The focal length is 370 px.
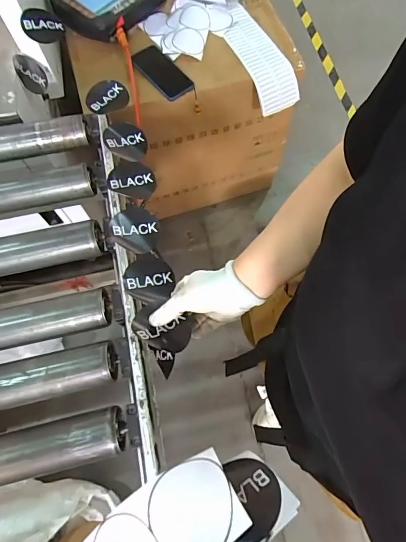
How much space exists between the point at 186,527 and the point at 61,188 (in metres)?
0.500

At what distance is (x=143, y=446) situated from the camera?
1.577 ft

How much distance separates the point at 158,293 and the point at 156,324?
0.072 meters

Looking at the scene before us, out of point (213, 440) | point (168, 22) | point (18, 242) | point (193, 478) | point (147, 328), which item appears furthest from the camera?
point (213, 440)

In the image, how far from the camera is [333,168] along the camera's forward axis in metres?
0.365

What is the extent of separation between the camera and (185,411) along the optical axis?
3.802 feet

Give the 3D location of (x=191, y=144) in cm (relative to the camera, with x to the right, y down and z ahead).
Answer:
(-3.1, -34.8, 98.5)

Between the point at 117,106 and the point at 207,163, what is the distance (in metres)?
0.489

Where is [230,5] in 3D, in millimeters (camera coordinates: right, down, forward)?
(73, -713, 925)

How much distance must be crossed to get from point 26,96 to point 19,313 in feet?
1.482

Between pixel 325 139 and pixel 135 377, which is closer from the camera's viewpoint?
pixel 135 377

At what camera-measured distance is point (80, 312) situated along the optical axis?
1.780 ft

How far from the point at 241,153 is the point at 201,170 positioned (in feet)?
0.448

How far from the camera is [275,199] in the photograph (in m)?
1.381

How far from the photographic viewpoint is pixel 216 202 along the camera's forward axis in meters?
1.367

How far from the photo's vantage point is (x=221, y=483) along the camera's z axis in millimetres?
353

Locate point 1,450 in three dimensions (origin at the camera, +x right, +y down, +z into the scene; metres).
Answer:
(-0.249, 0.219, 0.494)

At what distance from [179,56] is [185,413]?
98.9 cm

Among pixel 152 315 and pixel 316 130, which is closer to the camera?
pixel 152 315

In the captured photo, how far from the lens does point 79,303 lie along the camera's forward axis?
54.7 centimetres

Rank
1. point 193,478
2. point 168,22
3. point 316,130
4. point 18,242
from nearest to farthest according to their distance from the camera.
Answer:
point 193,478, point 18,242, point 168,22, point 316,130

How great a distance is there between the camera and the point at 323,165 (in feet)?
1.213
